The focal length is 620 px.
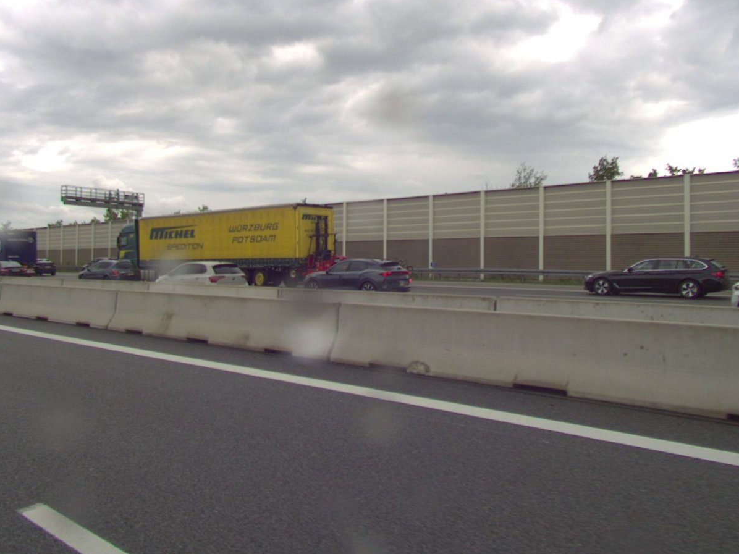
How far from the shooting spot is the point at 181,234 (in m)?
33.9

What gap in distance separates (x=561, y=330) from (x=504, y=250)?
112 ft

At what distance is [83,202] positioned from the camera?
57450 millimetres

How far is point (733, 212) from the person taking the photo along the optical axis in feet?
107

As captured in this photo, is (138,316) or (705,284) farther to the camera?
(705,284)

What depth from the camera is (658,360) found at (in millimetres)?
6093

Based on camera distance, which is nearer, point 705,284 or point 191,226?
point 705,284

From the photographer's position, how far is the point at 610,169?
1989 inches

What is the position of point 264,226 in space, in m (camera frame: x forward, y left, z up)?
(29.72, 5.11, 2.40)

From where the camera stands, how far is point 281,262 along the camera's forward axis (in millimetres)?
29137

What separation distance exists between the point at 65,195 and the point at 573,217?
148ft

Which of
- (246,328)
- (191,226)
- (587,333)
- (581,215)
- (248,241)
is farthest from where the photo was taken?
(581,215)

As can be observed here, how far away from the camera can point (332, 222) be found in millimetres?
29540

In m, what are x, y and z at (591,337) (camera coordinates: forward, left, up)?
(6.50, -2.26, -0.60)

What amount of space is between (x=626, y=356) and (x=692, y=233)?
102ft

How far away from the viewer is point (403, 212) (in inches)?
1773

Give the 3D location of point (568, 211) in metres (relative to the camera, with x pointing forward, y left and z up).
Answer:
(37.68, -11.94, 3.86)

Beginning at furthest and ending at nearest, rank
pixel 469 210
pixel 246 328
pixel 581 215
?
1. pixel 469 210
2. pixel 581 215
3. pixel 246 328

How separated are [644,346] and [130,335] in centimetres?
904

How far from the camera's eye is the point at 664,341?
607 centimetres

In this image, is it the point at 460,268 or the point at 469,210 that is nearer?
the point at 460,268

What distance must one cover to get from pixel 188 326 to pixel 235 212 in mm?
21102

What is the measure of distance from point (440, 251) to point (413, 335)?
35487 mm
